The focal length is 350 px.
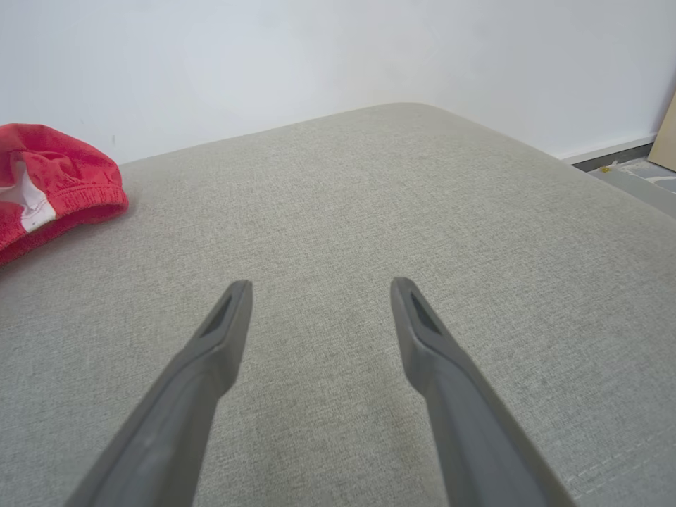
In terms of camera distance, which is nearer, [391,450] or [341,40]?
[391,450]

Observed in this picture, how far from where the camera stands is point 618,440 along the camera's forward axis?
0.458 feet

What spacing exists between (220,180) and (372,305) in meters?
0.22

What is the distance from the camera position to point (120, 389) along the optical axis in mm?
177

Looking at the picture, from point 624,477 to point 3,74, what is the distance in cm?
82.4

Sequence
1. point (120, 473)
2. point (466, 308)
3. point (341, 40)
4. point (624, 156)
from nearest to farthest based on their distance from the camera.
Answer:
1. point (120, 473)
2. point (466, 308)
3. point (341, 40)
4. point (624, 156)

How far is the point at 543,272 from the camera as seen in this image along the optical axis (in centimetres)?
21.4

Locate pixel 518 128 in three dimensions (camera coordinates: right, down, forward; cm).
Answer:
(42.5, -29.3, 82.7)

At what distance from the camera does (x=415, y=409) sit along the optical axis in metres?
0.16

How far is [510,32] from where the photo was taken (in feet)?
2.32

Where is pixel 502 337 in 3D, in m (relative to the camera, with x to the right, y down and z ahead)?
(0.089, 0.045, 0.182)

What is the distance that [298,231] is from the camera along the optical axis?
263mm

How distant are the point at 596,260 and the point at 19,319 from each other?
378 millimetres

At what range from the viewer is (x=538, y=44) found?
2.407ft

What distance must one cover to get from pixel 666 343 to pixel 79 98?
77.0cm

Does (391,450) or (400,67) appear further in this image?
(400,67)

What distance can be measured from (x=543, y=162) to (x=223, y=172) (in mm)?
311

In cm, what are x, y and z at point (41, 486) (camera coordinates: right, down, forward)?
(-13.9, 10.9, 14.6)

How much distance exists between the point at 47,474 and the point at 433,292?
0.22 m

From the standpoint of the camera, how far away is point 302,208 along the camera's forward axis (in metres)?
0.29

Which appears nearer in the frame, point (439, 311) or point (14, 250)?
point (439, 311)

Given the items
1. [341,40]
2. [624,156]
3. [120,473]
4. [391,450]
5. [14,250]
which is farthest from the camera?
[624,156]

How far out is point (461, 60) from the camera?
711mm
